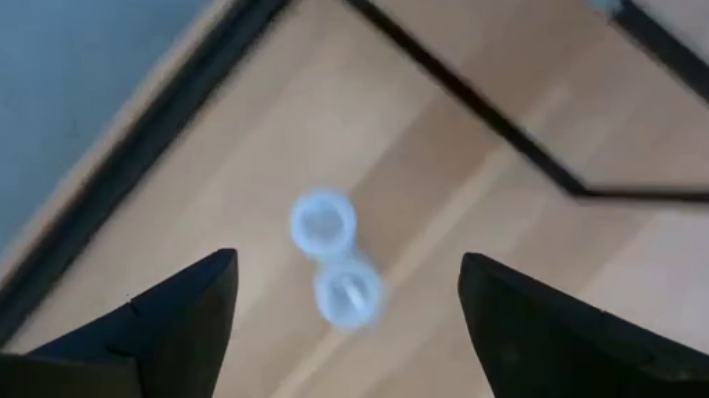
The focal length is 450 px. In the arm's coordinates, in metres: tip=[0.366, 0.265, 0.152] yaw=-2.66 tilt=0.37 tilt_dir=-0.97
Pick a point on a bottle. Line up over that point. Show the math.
Bottle: at (331, 253)
Where the gripper would land: (343, 240)
Offset right in the picture ≈ -0.005 m
Offset up in the picture ≈ -0.006 m
Picture right, in the arm's axes = (cos(yaw), sin(yaw)) = (cos(-2.66), sin(-2.66)) = (-0.886, -0.463)
Picture up, in the arm's axes = (-sin(yaw), cos(yaw)) = (0.463, -0.886)
Move = offset right * picture right + offset up * picture up = -0.005 * (-0.886, -0.463) + (-0.006) * (0.463, -0.886) = (0.002, 0.008) m
New position = tip + move = (0.366, 0.265) + (0.002, 0.008) = (0.368, 0.273) m
Length of the move = sqrt(0.002^2 + 0.008^2) = 0.008 m
Lined up before moving (within 0.02 m)? 0.008 < 0.02, so yes
